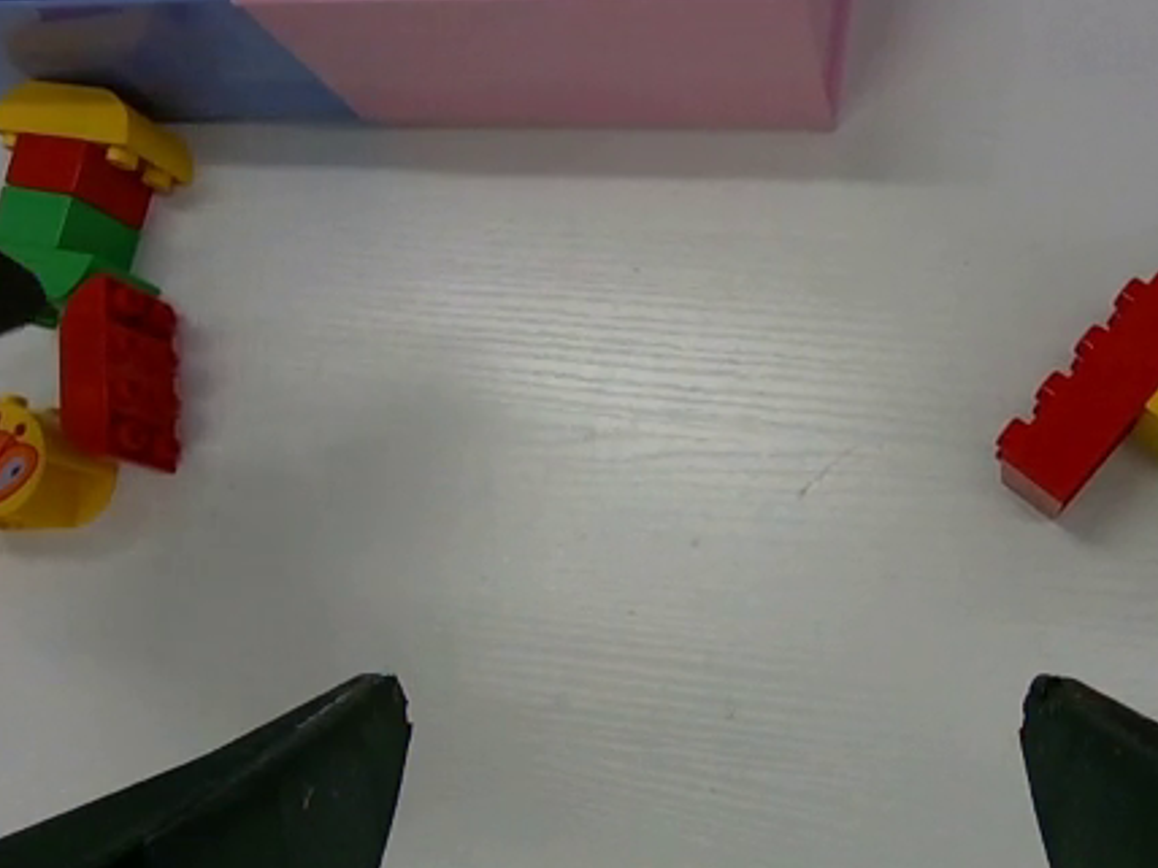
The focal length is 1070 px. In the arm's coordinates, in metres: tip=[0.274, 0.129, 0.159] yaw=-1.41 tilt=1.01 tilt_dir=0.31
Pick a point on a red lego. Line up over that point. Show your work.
Red lego: pixel (117, 331)
Going straight down, the gripper lands at: (849, 701)
Error right in the picture ≈ -0.236 m
Error up in the picture ≈ 0.122 m
Picture right, in the arm's axes = (cos(yaw), sin(yaw)) = (cos(-1.41), sin(-1.41)) = (0.160, -0.987)
Picture up, in the arm's axes = (-sin(yaw), cos(yaw)) = (0.987, 0.160)
Move = error right · picture right + error up · picture up = -0.236 · (0.160, -0.987) + 0.122 · (0.987, 0.160) = (0.083, 0.252) m
New position = tip + move = (0.274, 0.129) + (0.083, 0.252) = (0.357, 0.381) m
Distance to move = √(0.083² + 0.252²) = 0.265 m
Lined up before the move (within 0.02 m)? 0.265 ≥ 0.02, so no
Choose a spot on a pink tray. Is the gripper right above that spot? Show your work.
Pink tray: pixel (396, 1)
Going straight down, the gripper lands at: (849, 701)
Error right in the picture ≈ -0.110 m
Error up in the picture ≈ 0.190 m
Picture right, in the arm's axes = (cos(yaw), sin(yaw)) = (cos(-1.41), sin(-1.41)) = (0.160, -0.987)
Picture up, in the arm's axes = (-sin(yaw), cos(yaw)) = (0.987, 0.160)
Move = error right · picture right + error up · picture up = -0.110 · (0.160, -0.987) + 0.190 · (0.987, 0.160) = (0.170, 0.139) m
New position = tip + move = (0.274, 0.129) + (0.170, 0.139) = (0.444, 0.268) m
Distance to move = √(0.170² + 0.139²) = 0.220 m
Lined up (within 0.02 m)? 0.220 ≥ 0.02, so no
